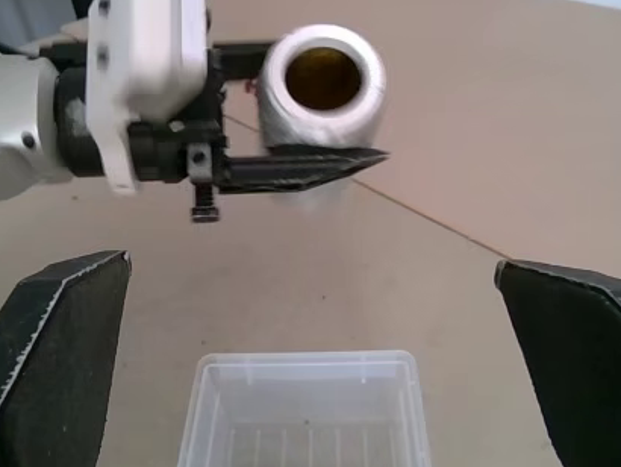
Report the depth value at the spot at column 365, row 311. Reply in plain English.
Roughly 0.359 m.
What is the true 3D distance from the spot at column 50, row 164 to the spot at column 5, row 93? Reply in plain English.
It's about 0.032 m.
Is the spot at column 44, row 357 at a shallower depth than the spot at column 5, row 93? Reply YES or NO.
YES
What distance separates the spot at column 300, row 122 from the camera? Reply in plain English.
About 0.216 m.
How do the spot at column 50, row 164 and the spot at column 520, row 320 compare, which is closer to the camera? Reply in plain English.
Closer: the spot at column 520, row 320
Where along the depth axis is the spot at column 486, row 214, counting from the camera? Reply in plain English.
0.419 m.
